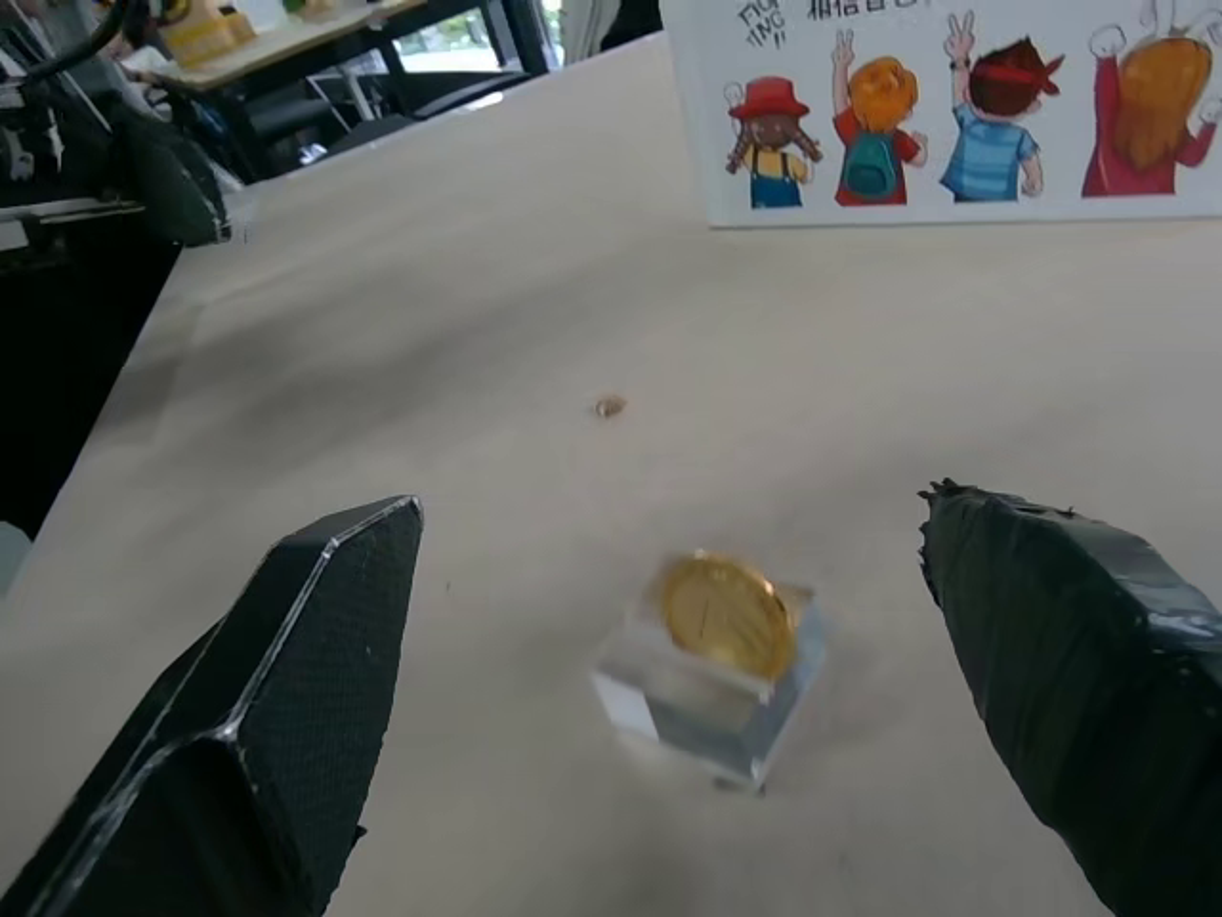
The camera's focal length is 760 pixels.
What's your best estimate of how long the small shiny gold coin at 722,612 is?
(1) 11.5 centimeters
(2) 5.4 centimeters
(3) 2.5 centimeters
3
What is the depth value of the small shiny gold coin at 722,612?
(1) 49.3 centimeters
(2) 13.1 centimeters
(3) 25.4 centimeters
2
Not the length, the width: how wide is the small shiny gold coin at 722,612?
1.7 centimeters
